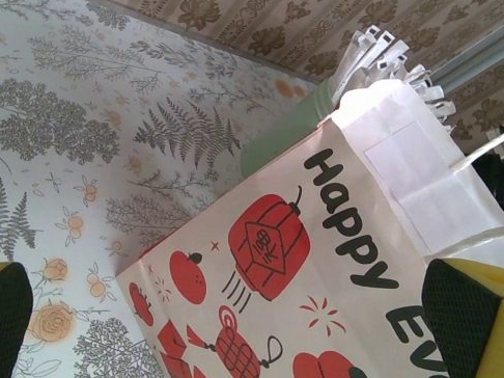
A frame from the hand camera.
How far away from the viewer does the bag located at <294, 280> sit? Roughly 20.5 cm
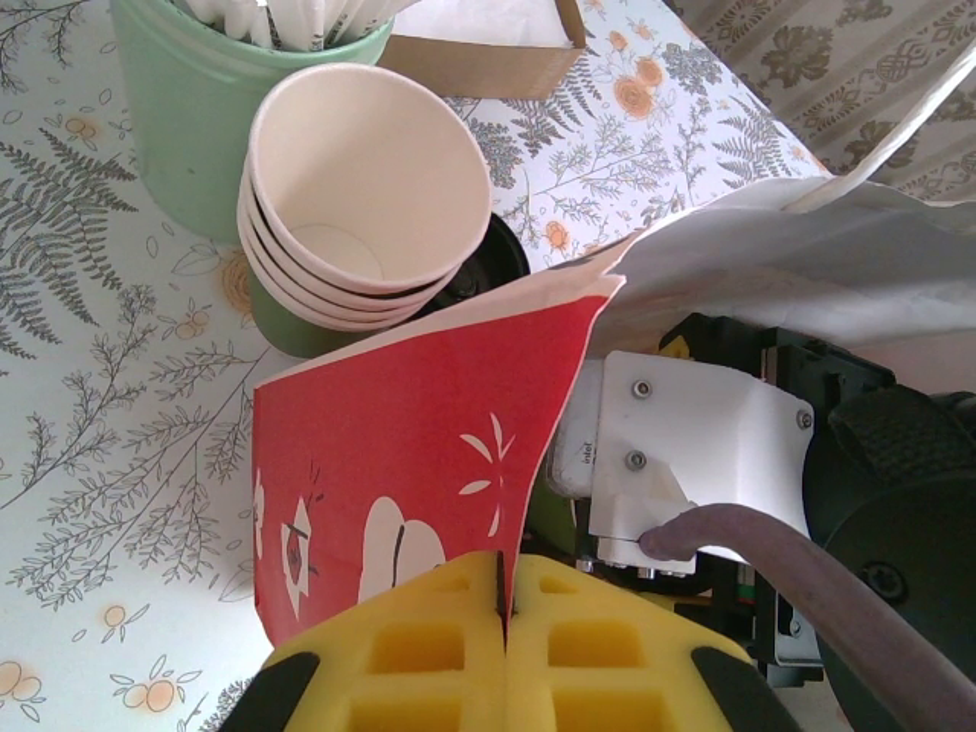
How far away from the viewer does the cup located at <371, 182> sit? Roughly 27.2 cm
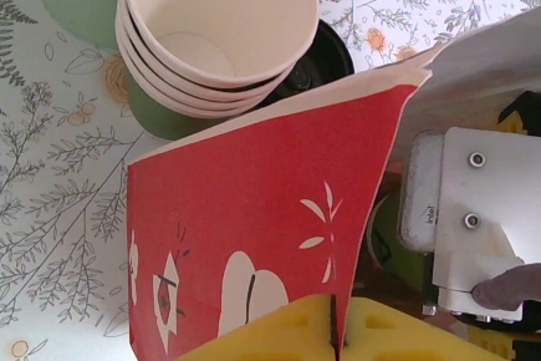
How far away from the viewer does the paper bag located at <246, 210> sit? Roughly 12.9 cm
